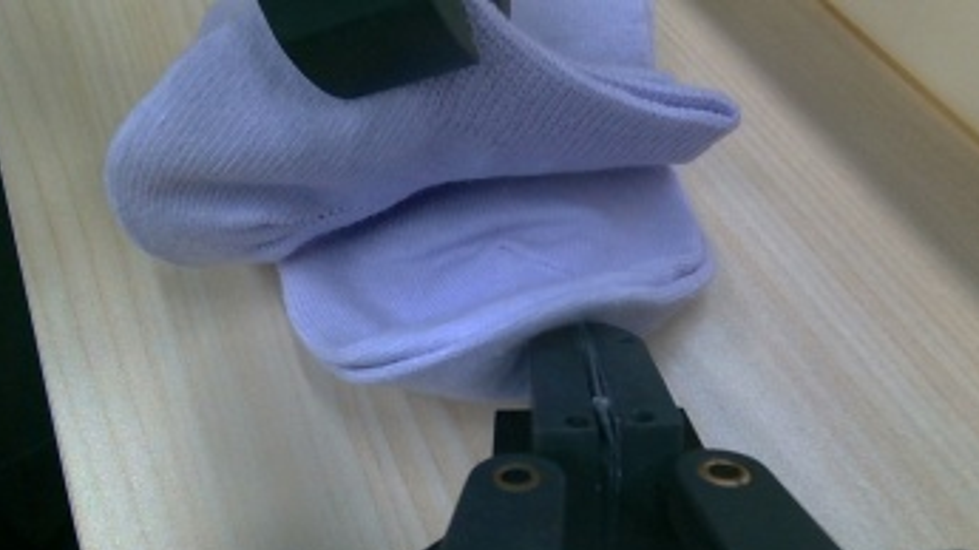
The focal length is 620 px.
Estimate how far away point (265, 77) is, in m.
0.09
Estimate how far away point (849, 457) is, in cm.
10.8
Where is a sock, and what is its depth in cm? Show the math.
Location: (253, 163)
Edges: (119, 135), (737, 111)
Apparent span = √((737 − 119)² + (135 − 111)²) = 618 px
True span ≈ 9.4 cm
Distance = focal length × true span ÷ apparent span = 620 × 9.4 ÷ 618 = 9.4 cm
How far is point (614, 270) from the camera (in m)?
0.10
